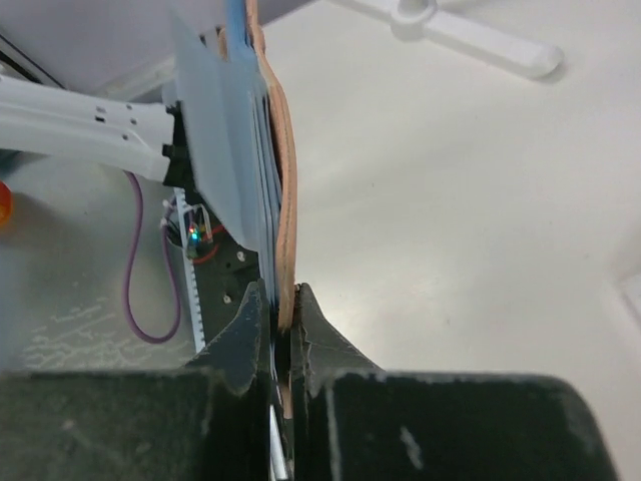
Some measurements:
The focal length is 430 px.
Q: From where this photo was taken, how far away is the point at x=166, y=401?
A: 0.032 metres
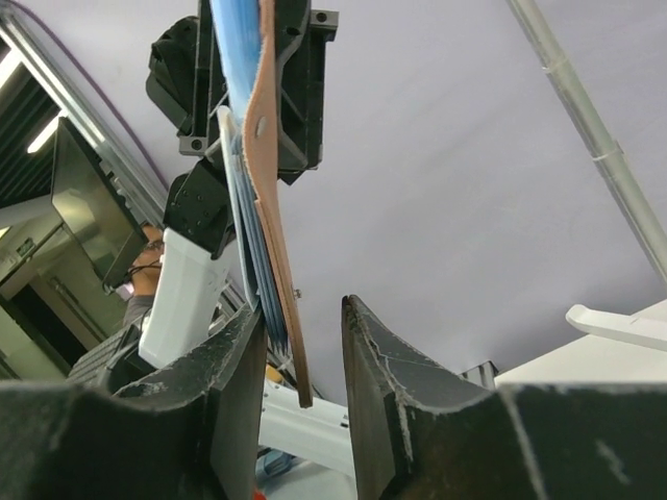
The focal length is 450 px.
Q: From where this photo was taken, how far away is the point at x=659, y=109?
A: 0.578 metres
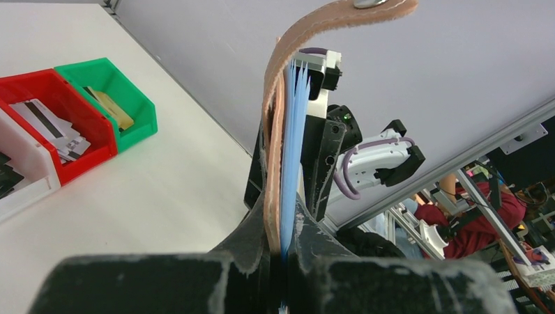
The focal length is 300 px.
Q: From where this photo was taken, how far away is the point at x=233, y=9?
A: 0.824 metres
